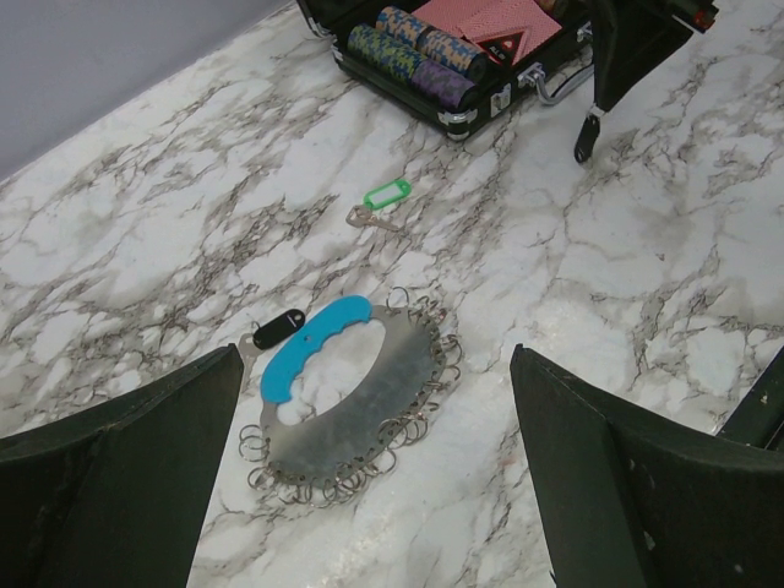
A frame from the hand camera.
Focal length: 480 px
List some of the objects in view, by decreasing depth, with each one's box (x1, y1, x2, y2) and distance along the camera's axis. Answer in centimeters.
- key with green tag: [364, 179, 412, 211], 47.4 cm
- black poker chip case: [298, 0, 590, 141], 47.3 cm
- key with black tag: [252, 309, 305, 350], 41.1 cm
- metal ring comb with blue handle: [260, 295, 372, 404], 39.2 cm

